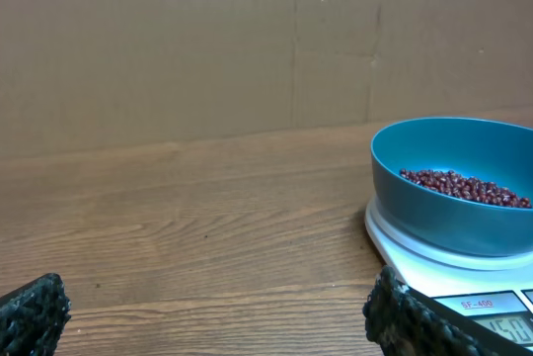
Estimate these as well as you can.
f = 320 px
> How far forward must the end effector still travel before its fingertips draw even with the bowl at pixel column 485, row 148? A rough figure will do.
24 cm
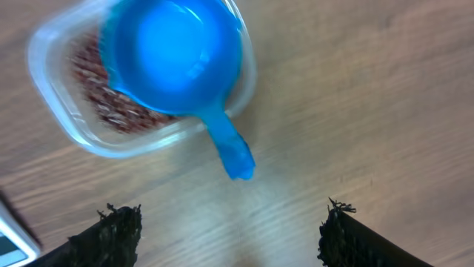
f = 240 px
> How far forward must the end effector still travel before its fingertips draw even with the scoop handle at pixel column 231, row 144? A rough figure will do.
11 cm
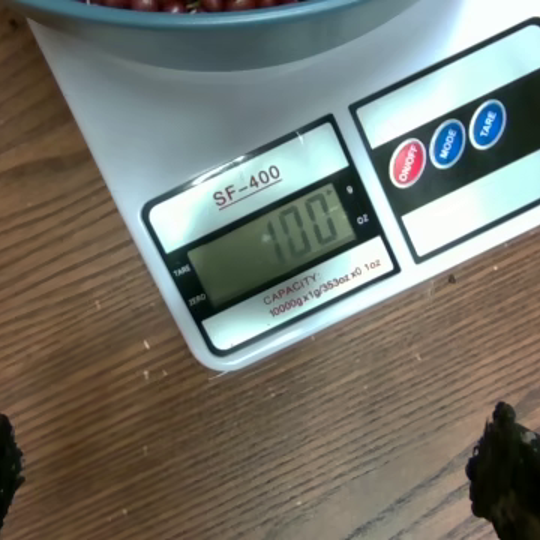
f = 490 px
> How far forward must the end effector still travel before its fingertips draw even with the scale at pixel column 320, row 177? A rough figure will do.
8 cm
